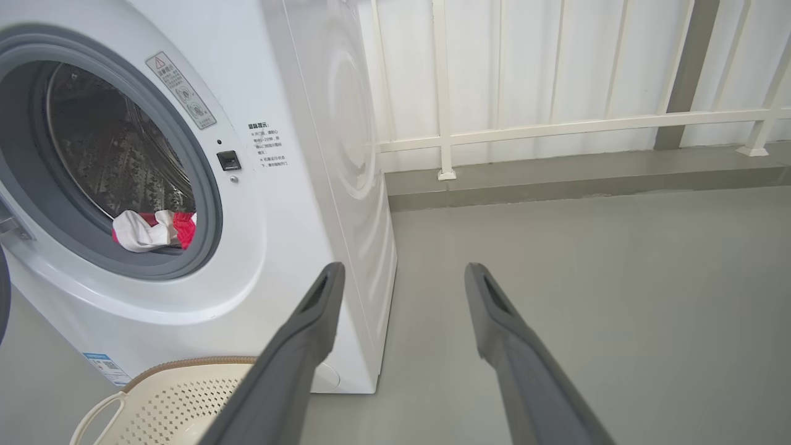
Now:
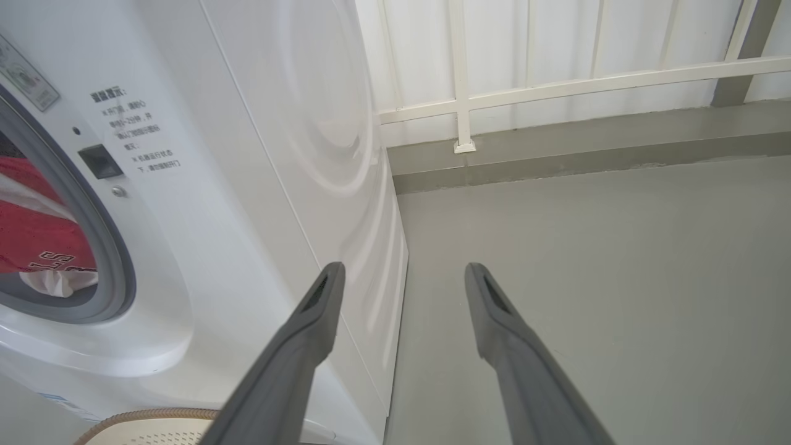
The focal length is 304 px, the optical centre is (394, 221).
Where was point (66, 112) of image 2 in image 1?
[217, 131]
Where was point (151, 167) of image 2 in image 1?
[269, 164]
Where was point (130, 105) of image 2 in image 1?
[268, 131]
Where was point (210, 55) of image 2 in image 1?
[306, 108]
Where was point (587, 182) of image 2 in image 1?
[547, 207]
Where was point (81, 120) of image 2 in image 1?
[226, 136]
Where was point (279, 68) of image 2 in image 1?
[330, 114]
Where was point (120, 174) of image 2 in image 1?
[239, 168]
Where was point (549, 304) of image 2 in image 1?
[508, 297]
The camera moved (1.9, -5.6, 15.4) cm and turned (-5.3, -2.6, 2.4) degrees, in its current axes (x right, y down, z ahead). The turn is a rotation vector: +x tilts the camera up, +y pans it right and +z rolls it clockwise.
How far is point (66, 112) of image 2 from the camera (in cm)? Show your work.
In image 1: (217, 131)
Lens distortion: too large to triangulate
Depth ≈ 18.2 cm
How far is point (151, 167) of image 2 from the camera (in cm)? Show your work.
In image 1: (269, 164)
Lens distortion: small
Corrected for the turn = (269, 164) rotated by (5.3, 2.6, -2.4) degrees = (280, 141)
Parallax in x = 280 − 151 = 129 px
Pixels from centre = 280 − 394 = -114 px
Depth = (focal length × move right − pixels from centre × move ahead) / parallax = (304 × 1.9 − (-114) × 15.4) / 129 = (577.6 − (-1755.6)) / 129 = 2333.2 / 129 = 18.1 cm
